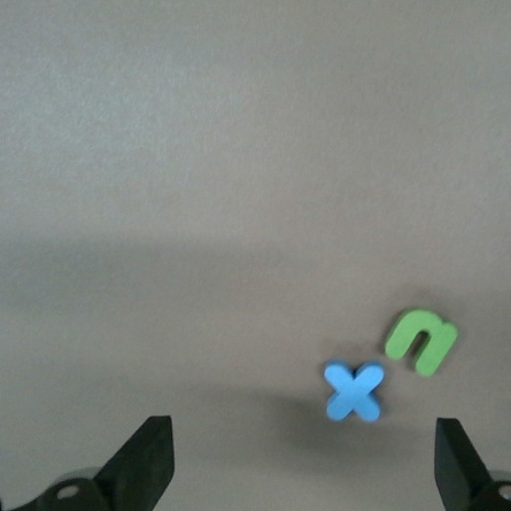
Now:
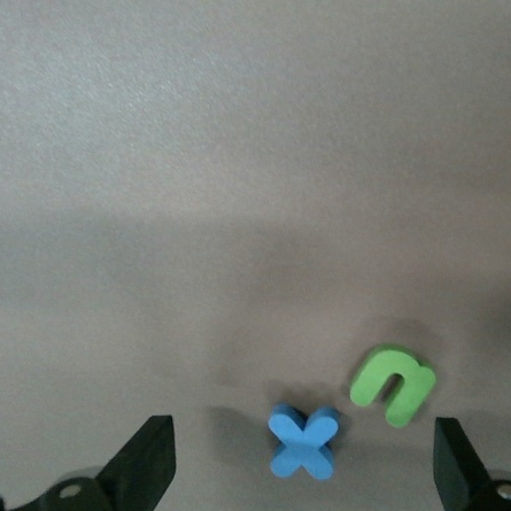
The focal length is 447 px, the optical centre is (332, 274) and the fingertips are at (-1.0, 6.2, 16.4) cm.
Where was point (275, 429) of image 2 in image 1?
[330, 378]
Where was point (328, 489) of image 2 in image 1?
[375, 431]
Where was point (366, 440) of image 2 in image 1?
[403, 387]
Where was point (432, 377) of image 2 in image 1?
[454, 332]
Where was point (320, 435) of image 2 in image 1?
[368, 383]
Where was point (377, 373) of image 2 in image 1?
[407, 331]
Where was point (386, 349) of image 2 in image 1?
[414, 310]
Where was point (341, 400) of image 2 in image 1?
[380, 354]
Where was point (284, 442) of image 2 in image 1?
[337, 390]
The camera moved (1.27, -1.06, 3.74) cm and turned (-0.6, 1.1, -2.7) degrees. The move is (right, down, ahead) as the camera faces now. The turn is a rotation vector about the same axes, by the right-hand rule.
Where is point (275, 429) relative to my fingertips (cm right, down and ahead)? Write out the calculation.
In image 1: (330, 378)
Lens distortion: small
With the camera's turn undone = (330, 378) rotated by (0.6, -1.1, 2.7) degrees = (317, 373)
Parallax in y = 373 − 429 = -56 px
Pixels from centre = 373 − 274 = 99 px
Depth = (focal length × move down − pixels from centre × move ahead) ÷ parallax = (447 × (-1.06) − 99 × 3.74) ÷ (-56) = (-473.82 − 370.26) ÷ (-56) = -844.08 ÷ (-56) = 15.1 cm
Right of the camera = (x − centre x) × depth ÷ focal length = (275 − 332) × 15.1 ÷ 447 = -1.9 cm
Down from the camera = (y − centre y) × depth ÷ focal length = (429 − 274) × 15.1 ÷ 447 = 5.2 cm
Offset = (right, down, depth) − fingertips = (-1.9, 5.2, 15.1) − (-1.0, 6.2, 16.4) = (-0.9, -1.0, -1.3) cm
Would closing now pinch that exact spot? maybe
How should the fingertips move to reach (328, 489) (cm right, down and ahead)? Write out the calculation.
In image 1: (375, 431)
Lens distortion: small
With the camera's turn undone = (375, 431) rotated by (0.6, -1.1, 2.7) degrees = (359, 427)
Parallax in y = 427 − 489 = -62 px
Pixels from centre = 427 − 274 = 153 px
Depth = (focal length × move down − pixels from centre × move ahead) ÷ parallax = (447 × (-1.06) − 153 × 3.74) ÷ (-62) = (-473.82 − 572.22) ÷ (-62) = -1046.04 ÷ (-62) = 16.9 cm
Right of the camera = (x − centre x) × depth ÷ focal length = (328 − 332) × 16.9 ÷ 447 = -0.2 cm
Down from the camera = (y − centre y) × depth ÷ focal length = (489 − 274) × 16.9 ÷ 447 = 8.1 cm
Offset = (right, down, depth) − fingertips = (-0.2, 8.1, 16.9) − (-1.0, 6.2, 16.4) = (0.8, 1.9, 0.5) cm
Would closing now pinch that exact spot? no
